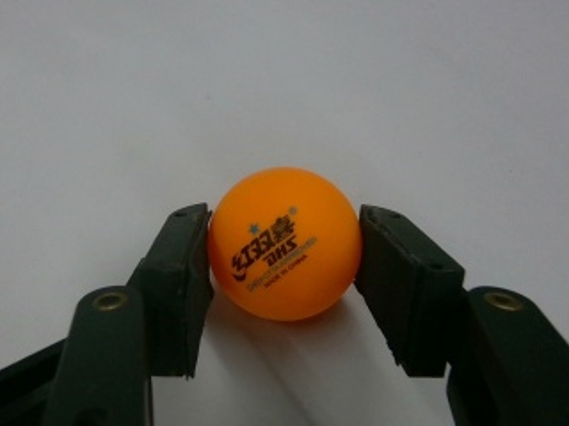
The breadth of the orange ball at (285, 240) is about 3 cm.
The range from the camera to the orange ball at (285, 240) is 7 cm.
